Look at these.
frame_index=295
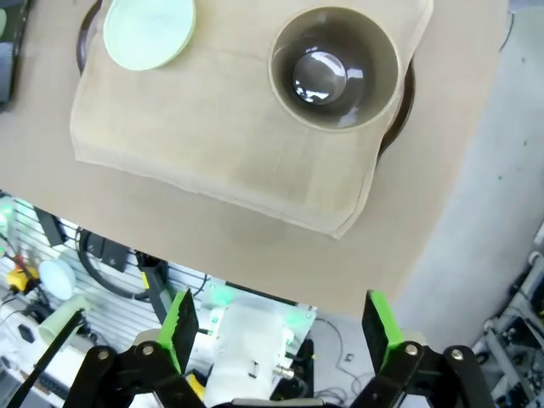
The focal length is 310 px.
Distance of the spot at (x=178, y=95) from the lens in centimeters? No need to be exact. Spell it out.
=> Thirty-four centimetres.
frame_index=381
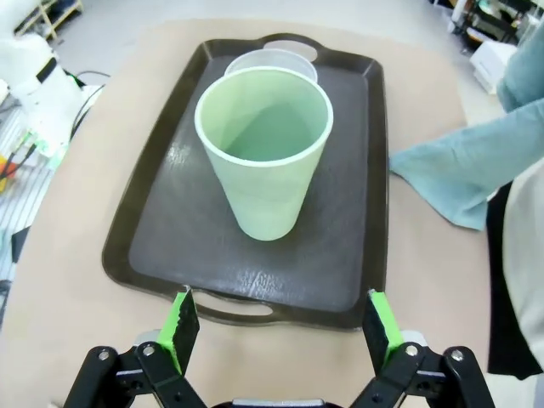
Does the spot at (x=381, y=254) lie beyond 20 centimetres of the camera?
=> Yep.
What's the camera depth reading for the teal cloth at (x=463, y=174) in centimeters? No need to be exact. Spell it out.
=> Thirty centimetres.
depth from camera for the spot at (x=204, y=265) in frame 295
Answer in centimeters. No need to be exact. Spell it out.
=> Forty-four centimetres.
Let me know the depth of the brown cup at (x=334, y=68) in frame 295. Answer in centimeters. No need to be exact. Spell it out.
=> Twenty-nine centimetres.
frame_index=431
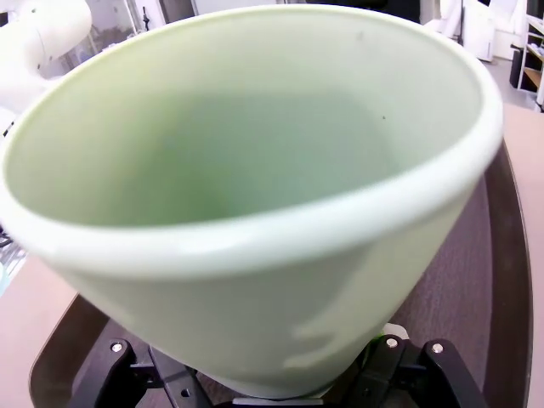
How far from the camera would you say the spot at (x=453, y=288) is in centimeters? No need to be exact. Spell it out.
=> Seventeen centimetres.
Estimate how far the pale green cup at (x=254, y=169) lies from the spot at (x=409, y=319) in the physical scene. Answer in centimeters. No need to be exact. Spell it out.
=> Twelve centimetres.
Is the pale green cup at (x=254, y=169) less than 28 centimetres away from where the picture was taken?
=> Yep.
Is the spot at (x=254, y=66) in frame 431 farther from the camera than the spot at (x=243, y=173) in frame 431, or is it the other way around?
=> The spot at (x=243, y=173) in frame 431.
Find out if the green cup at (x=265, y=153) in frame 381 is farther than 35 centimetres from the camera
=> Nope.
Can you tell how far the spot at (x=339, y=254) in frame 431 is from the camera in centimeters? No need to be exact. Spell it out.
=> Four centimetres.
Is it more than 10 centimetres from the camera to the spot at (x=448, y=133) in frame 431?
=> Nope.
